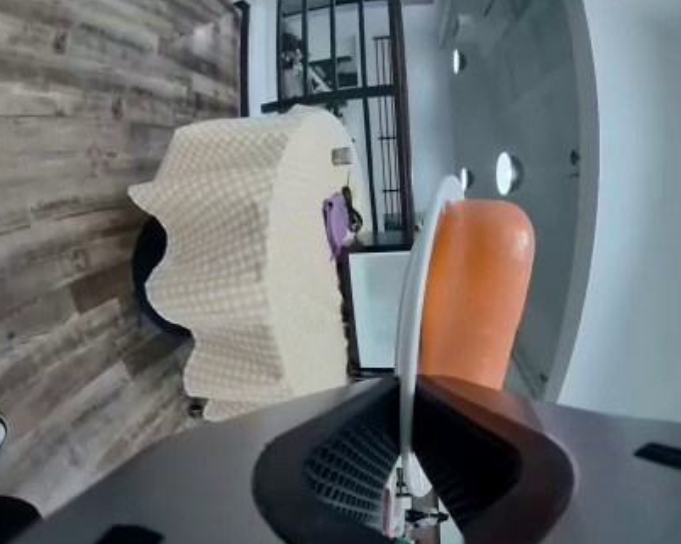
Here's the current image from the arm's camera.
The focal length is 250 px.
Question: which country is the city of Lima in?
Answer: Lima is in Peru.

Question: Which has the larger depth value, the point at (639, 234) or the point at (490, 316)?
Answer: The point at (639, 234)

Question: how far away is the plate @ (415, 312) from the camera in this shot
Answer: 9.7 centimeters

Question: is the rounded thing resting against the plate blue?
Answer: No, it's orange

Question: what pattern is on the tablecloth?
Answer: Beige and white checks

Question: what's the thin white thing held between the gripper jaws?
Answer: It's a white plate, seen nearly edge-on.

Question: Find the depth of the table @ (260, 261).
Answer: 41.0 centimeters

